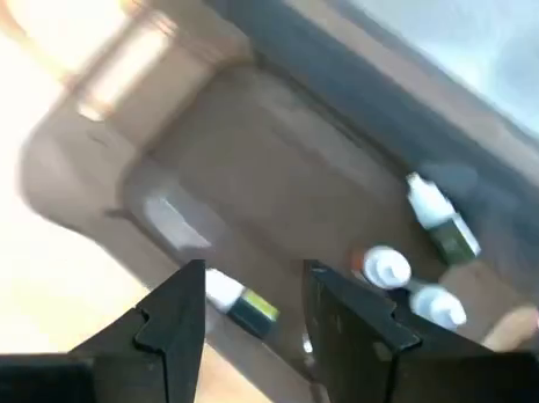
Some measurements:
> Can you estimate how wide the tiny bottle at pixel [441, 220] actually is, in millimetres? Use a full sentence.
The tiny bottle at pixel [441, 220] measures 17 millimetres across.
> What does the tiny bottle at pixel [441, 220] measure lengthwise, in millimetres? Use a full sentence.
Lengthwise, the tiny bottle at pixel [441, 220] comes in at around 52 millimetres.
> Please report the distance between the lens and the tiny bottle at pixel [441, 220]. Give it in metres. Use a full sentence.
The z-distance from the camera to the tiny bottle at pixel [441, 220] is 0.190 metres.
